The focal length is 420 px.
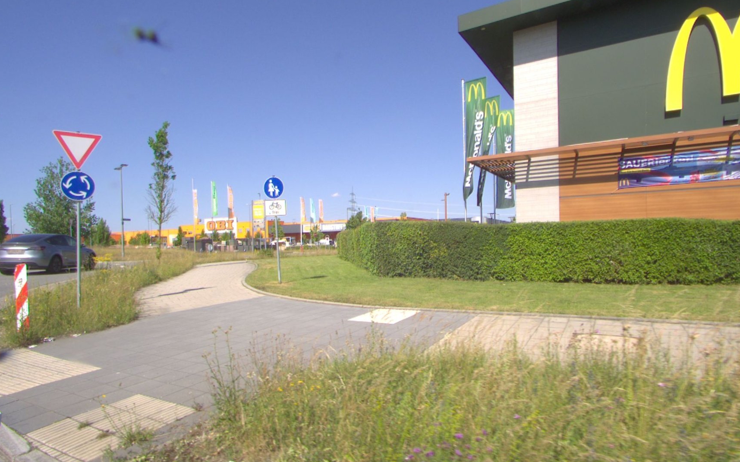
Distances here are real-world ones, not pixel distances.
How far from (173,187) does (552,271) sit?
16.6m

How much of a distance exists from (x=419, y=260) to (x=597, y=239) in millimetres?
4735

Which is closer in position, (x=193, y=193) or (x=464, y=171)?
(x=464, y=171)

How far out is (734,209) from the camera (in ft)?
42.7

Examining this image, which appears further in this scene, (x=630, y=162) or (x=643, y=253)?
(x=630, y=162)

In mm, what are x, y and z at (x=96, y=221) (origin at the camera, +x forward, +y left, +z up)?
(52579, 33559, 1081)

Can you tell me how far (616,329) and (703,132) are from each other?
10563mm

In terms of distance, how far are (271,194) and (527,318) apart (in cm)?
776

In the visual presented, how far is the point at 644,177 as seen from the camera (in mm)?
14227

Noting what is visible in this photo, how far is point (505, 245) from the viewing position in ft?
35.5

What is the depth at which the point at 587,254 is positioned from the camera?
9.75m

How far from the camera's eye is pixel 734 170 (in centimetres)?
1301

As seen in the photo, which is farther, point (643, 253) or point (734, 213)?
point (734, 213)

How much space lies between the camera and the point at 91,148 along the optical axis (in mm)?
9008

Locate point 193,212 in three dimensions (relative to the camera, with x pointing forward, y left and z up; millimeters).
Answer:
(54778, 22552, 2276)

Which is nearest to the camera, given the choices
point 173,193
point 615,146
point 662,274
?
point 662,274

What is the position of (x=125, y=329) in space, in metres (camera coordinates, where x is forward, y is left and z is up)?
(6.86, 3.95, -1.55)

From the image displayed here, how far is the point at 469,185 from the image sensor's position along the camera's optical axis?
78.7 ft

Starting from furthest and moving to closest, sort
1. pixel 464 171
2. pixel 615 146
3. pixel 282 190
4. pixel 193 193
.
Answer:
pixel 193 193 → pixel 464 171 → pixel 615 146 → pixel 282 190

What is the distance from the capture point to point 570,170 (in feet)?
50.8

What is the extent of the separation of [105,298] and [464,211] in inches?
779

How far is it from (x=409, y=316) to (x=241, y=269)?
12.3 meters

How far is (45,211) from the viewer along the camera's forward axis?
1961 inches
